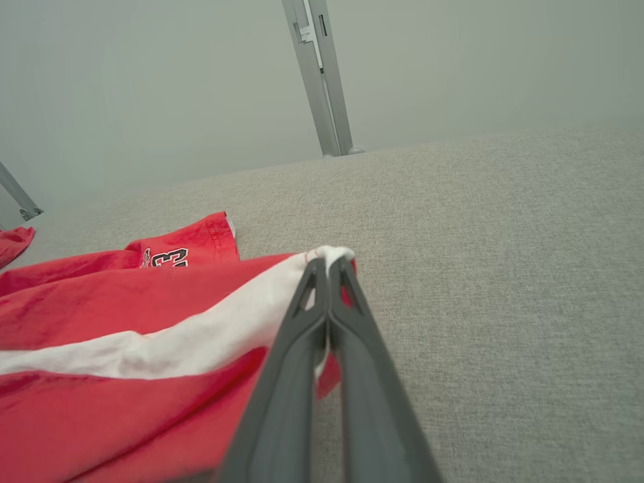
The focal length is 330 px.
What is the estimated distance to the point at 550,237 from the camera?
221 mm

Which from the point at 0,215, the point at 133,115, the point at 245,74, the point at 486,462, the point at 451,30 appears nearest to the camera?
the point at 486,462

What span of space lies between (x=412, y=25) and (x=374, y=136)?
8.42 inches

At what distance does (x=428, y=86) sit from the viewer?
2.101 ft

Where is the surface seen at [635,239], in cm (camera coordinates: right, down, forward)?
(19.8, -0.1, 20.5)

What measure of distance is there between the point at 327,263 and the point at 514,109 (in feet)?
2.311

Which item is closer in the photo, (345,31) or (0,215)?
(345,31)

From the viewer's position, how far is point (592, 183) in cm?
25.7

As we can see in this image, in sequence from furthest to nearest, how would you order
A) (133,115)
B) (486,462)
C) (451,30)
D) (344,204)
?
(133,115) > (451,30) > (344,204) > (486,462)

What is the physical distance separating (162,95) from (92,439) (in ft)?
2.492

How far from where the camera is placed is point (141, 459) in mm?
146

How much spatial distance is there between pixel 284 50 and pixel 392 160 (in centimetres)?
41.6

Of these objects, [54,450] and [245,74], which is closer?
[54,450]

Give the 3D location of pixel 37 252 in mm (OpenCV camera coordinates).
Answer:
(-365, 14, 408)

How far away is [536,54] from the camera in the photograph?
57.6 cm

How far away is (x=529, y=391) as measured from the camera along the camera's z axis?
0.154 meters

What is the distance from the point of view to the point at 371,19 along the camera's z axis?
1.934 feet

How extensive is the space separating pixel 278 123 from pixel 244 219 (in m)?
0.466

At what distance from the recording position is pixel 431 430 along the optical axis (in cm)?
15.2

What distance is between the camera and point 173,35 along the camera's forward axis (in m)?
0.651

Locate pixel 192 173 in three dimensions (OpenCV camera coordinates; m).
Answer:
(-0.332, -0.176, 0.843)

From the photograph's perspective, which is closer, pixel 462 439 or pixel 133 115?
pixel 462 439

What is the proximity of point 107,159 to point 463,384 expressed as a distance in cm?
99.6
